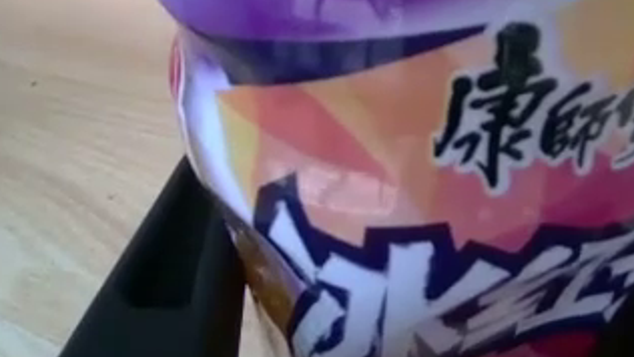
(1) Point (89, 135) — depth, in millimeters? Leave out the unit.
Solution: 325
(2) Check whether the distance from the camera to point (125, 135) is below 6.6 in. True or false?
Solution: False.
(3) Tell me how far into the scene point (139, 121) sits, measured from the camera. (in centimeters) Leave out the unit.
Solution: 32.9
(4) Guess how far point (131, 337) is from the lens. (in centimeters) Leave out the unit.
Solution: 8.0
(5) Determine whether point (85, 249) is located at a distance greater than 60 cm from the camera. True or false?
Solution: False.
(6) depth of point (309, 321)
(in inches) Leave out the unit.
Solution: 3.1
